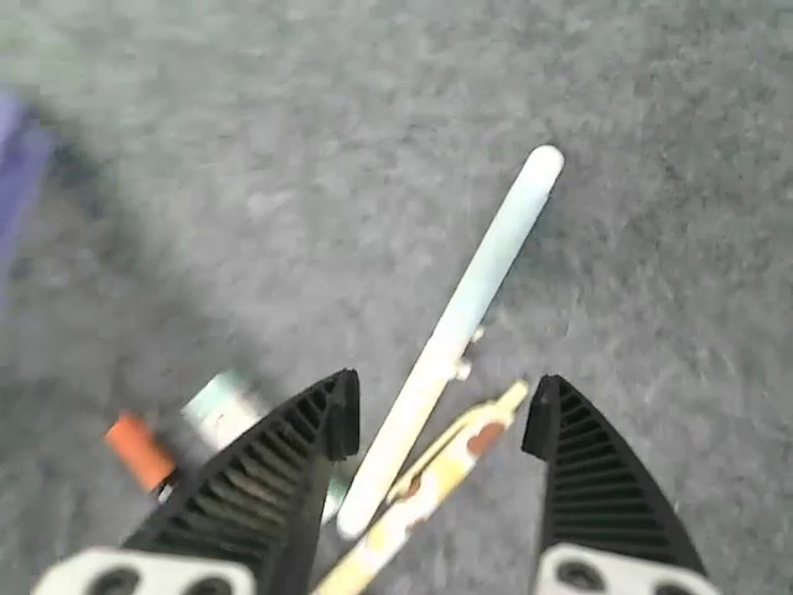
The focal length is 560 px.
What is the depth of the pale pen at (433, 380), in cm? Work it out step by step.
True size ≈ 15.0 cm
Endpoints: (348, 538), (558, 151)
Apparent size = √((558 − 348)² + (538 − 151)²) = 440 px
Depth = focal length × true size / apparent size = 560 × 15.0 / 440 = 19.1 cm
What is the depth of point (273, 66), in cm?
20.1
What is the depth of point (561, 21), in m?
0.195
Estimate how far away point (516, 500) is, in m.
0.192
